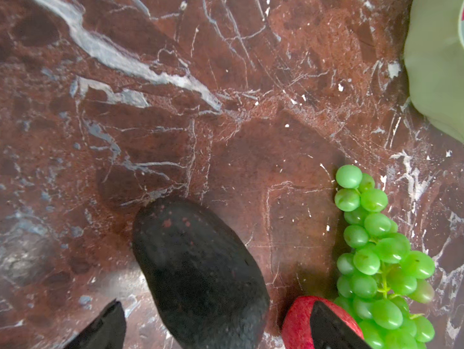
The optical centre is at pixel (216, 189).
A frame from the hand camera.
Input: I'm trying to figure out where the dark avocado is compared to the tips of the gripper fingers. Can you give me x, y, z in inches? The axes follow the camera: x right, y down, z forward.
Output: -0.3, -0.8, 0.0
